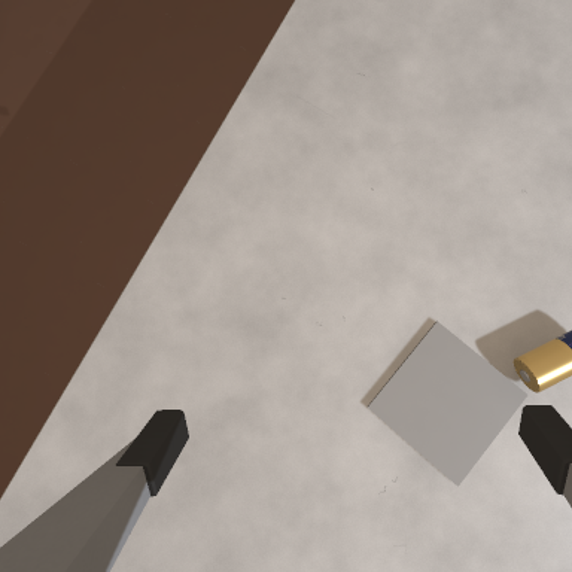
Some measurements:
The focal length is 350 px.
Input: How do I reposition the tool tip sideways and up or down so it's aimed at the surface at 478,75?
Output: 10.9 cm right, 14.2 cm up
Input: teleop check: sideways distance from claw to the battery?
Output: 14.1 cm right
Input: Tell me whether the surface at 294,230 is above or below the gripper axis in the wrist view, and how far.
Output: 2.2 cm up
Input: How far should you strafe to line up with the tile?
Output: 7.3 cm right
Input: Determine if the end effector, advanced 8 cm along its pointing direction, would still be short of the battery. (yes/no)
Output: yes
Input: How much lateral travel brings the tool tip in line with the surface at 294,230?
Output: 4.2 cm left
